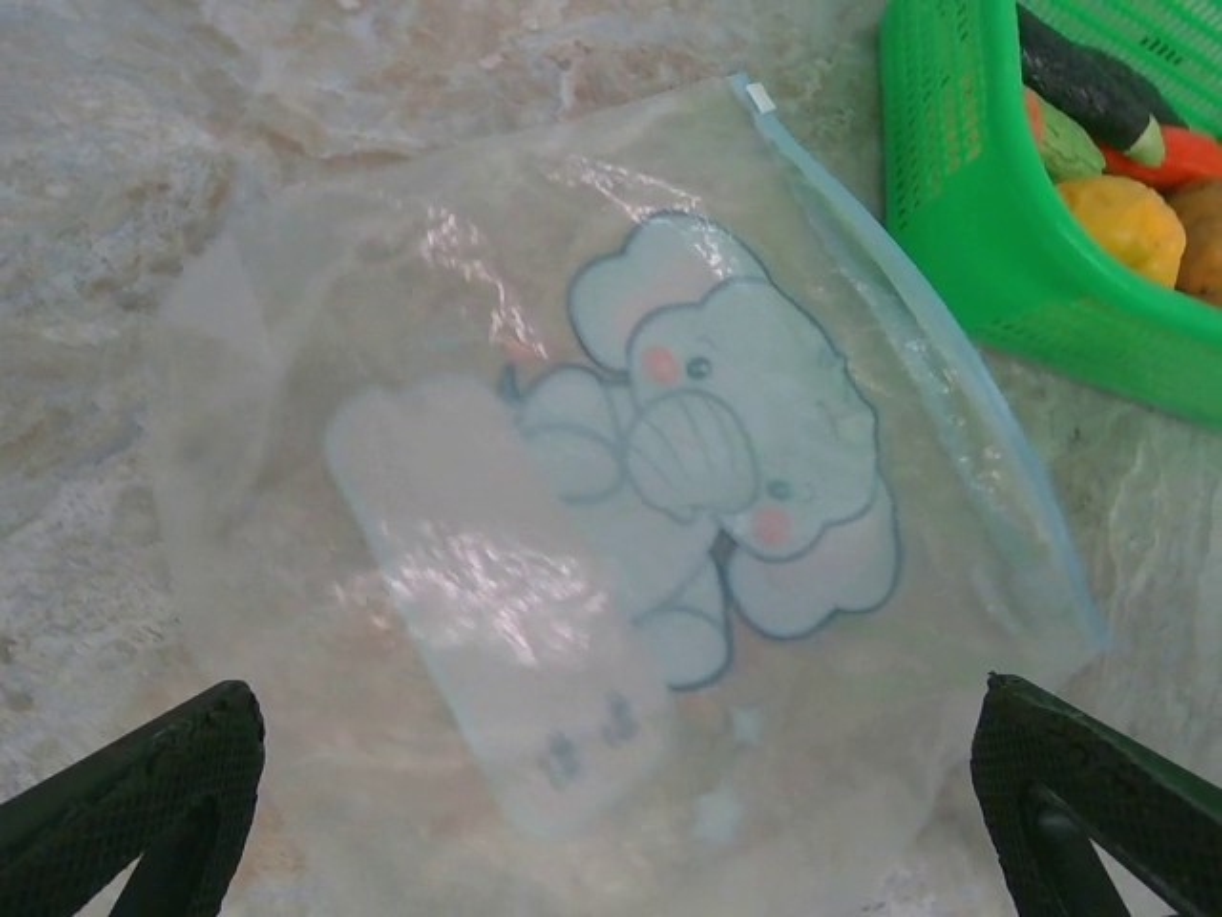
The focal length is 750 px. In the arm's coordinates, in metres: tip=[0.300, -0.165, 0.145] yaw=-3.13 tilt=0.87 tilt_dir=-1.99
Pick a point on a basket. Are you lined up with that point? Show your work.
Basket: pixel (955, 172)
Where the gripper would land if it went straight down: (408, 701)
Offset right in the image ~ 0.186 m
Offset up in the image ~ 0.194 m
Image right, in the arm's axes = (cos(yaw), sin(yaw)) = (cos(-3.13), sin(-3.13)) = (-1.000, -0.012)
Image up, in the arm's axes = (-sin(yaw), cos(yaw)) = (0.012, -1.000)
Move = offset right * image right + offset up * image up = 0.186 * (-1.000, -0.012) + 0.194 * (0.012, -1.000) = (-0.184, -0.196) m
New position = tip + move = (0.300, -0.165) + (-0.184, -0.196) = (0.116, -0.361) m
Distance to move = sqrt((-0.184)**2 + (-0.196)**2) = 0.269 m
Lined up (within 0.02 m)? 0.269 >= 0.02, so no
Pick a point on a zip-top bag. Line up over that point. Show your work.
Zip-top bag: pixel (573, 554)
Where the gripper would land if it went straight down: (408, 701)
Offset right in the image ~ 0.052 m
Offset up in the image ~ 0.045 m
Image right, in the arm's axes = (cos(yaw), sin(yaw)) = (cos(-3.13), sin(-3.13)) = (-1.000, -0.012)
Image up, in the arm's axes = (-sin(yaw), cos(yaw)) = (0.012, -1.000)
Move = offset right * image right + offset up * image up = 0.052 * (-1.000, -0.012) + 0.045 * (0.012, -1.000) = (-0.051, -0.046) m
New position = tip + move = (0.300, -0.165) + (-0.051, -0.046) = (0.249, -0.211) m
Distance to move = sqrt((-0.051)**2 + (-0.046)**2) = 0.069 m
Already lined up (within 0.02 m)? 0.069 >= 0.02, so no
